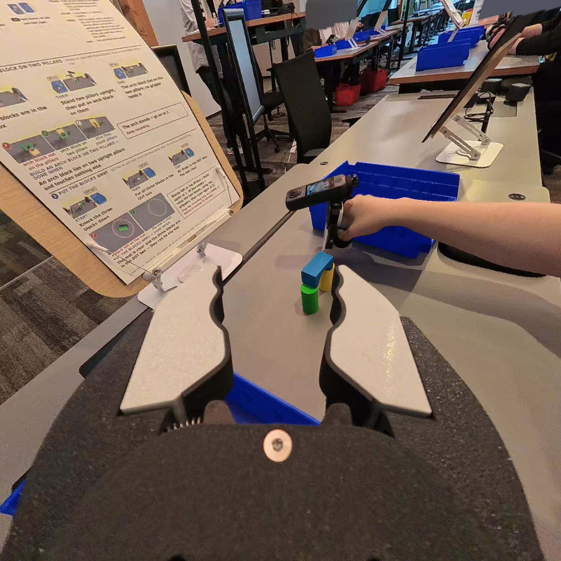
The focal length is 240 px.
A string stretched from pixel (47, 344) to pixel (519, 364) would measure 2.103 m.
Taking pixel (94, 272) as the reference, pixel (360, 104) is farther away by 3.724 m.
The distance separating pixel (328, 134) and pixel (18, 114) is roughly 1.662 m.
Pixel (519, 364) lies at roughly 0.341 m from the camera.
